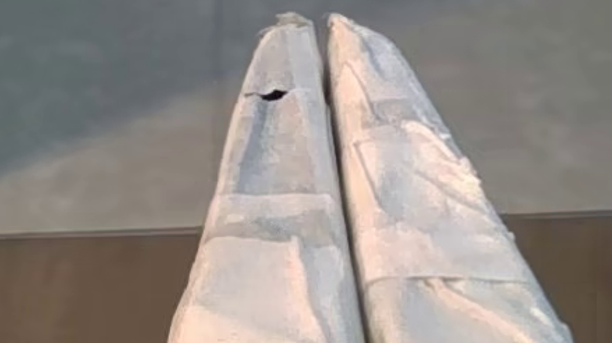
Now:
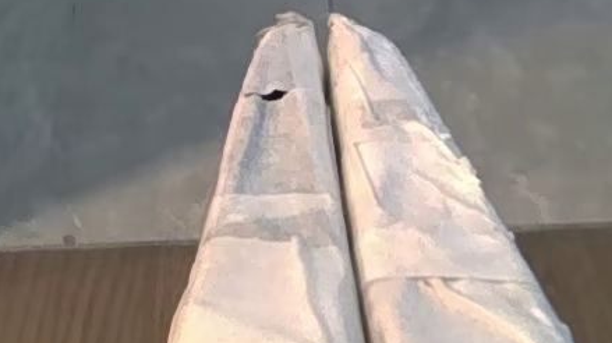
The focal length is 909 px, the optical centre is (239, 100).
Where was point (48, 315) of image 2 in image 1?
out of view
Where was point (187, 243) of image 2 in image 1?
[47, 235]
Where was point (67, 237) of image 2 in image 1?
out of view
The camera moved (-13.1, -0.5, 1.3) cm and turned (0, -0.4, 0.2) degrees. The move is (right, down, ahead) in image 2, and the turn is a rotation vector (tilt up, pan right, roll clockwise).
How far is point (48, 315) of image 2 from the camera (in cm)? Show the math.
Same point in image 1: out of view, so can't triangulate
Depth: about 86.0 cm
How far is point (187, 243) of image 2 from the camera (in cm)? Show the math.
Same point in image 1: (47, 235)
Lens distortion: small
Corrected for the turn = (47, 235) rotated by (0, 0.4, -0.2) degrees = (54, 235)
Disparity in x = 54 - 187 = -133 px
Pixels from centre = 54 - 239 = -185 px
Depth = (focal length * move right - pixels from centre * move ahead) / disparity = (909 * (-13.1) - (-185) * 1.3) / (-133) = (-11907.9 - (-240.5)) / (-133) = -11667.4 / (-133) = 87.7 cm
